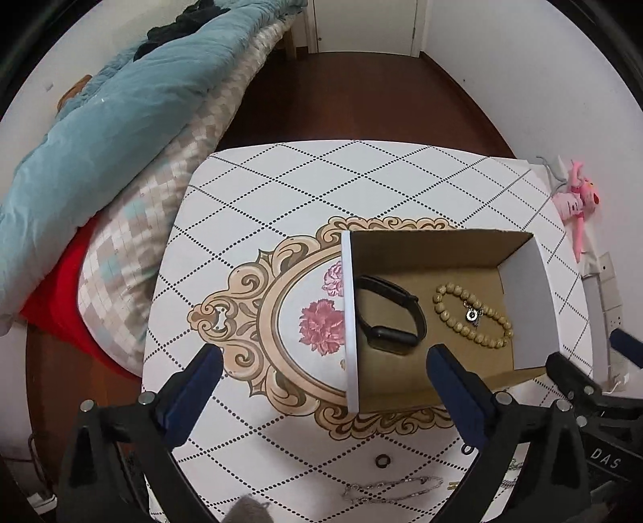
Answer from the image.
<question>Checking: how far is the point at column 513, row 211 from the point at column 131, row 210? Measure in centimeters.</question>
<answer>approximately 51.4 cm</answer>
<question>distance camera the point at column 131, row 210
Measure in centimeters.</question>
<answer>approximately 25.2 cm</answer>
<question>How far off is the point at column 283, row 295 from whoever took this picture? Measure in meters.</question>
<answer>approximately 0.224 m</answer>
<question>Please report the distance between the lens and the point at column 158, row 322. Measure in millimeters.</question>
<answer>approximately 218 mm</answer>
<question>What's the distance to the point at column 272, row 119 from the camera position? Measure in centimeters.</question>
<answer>approximately 100.8 cm</answer>
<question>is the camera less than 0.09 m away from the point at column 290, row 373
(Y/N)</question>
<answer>N</answer>
